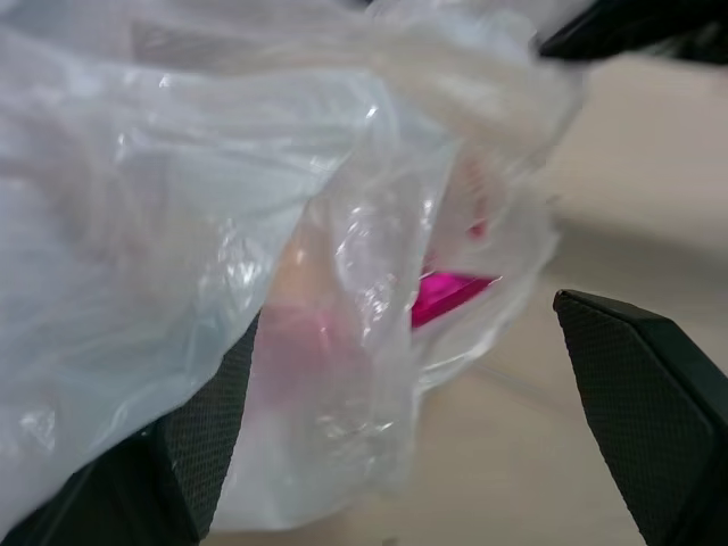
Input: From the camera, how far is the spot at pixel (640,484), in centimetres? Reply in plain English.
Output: Roughly 7.0 cm.
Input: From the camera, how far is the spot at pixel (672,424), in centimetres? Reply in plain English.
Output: Roughly 6.2 cm.
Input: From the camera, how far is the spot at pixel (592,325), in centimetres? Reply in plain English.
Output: Roughly 8.6 cm.
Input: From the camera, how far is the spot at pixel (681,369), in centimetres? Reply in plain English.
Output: Roughly 6.3 cm.
